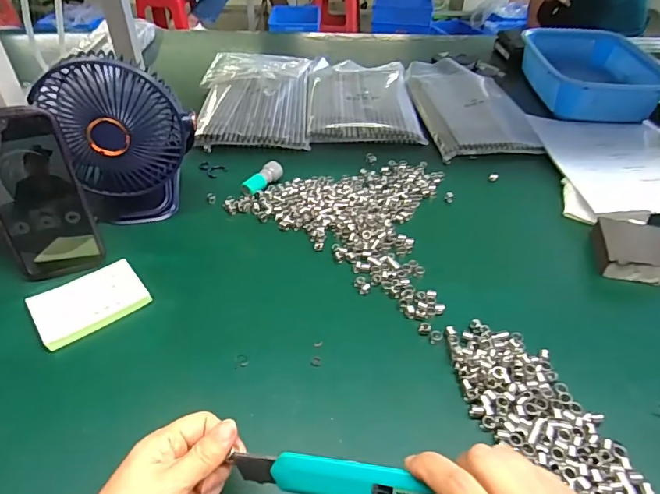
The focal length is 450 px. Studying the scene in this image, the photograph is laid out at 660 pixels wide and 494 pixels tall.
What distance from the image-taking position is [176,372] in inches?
15.60

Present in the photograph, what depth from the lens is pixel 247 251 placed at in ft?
1.687

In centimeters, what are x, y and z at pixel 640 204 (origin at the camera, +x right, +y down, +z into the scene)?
(39.0, -5.3, 57.1)

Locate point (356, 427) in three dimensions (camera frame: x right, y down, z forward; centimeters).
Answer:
(2.1, 14.3, 36.0)

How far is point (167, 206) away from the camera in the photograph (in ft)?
1.834

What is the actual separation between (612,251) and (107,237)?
0.563 m

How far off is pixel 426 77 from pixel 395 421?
0.705 m

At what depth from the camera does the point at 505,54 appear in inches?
40.45

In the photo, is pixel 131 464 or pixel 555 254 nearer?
pixel 131 464

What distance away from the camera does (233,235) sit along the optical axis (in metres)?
0.538

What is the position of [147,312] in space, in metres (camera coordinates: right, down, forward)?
(-0.177, 0.064, 0.440)

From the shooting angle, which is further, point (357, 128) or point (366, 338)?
point (357, 128)

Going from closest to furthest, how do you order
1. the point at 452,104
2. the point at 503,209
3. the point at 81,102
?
the point at 81,102 < the point at 503,209 < the point at 452,104

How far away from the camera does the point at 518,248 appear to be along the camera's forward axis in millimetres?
567

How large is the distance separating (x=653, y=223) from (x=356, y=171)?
38.3cm

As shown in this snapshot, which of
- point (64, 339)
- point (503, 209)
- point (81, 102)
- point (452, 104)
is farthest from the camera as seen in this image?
point (452, 104)

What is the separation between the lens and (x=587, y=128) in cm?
78.9

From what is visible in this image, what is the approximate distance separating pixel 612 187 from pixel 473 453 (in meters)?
0.508

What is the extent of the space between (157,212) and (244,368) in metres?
0.256

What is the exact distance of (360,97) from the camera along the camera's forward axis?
80.9 cm

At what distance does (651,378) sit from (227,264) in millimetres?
413

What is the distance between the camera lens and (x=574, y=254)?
544mm

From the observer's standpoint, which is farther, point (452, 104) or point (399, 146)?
point (452, 104)
